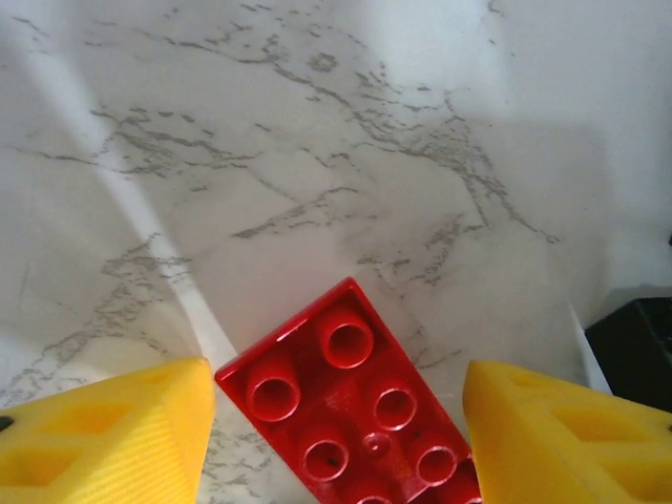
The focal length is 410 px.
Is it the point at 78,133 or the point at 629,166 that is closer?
the point at 78,133

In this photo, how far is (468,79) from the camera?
0.305ft

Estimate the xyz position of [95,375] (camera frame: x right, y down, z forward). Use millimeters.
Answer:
(-52, 27, 88)

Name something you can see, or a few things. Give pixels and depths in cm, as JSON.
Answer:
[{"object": "red brick", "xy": [347, 414], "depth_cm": 7.9}]

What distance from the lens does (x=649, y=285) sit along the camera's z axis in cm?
11.2

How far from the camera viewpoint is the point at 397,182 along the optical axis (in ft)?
0.308

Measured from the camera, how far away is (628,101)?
0.102m

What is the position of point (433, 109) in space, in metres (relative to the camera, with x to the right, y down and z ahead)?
(0.022, -0.032, 0.093)

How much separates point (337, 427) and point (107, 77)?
82mm

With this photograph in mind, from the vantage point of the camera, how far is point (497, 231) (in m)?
0.101

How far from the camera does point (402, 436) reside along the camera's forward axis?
3.21 inches

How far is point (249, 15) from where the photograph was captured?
8.2 centimetres

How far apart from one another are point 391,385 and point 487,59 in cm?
7.5

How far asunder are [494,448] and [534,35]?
0.298 ft

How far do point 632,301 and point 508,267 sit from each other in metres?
0.032

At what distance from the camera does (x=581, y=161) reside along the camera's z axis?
0.102 metres

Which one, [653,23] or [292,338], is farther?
[653,23]
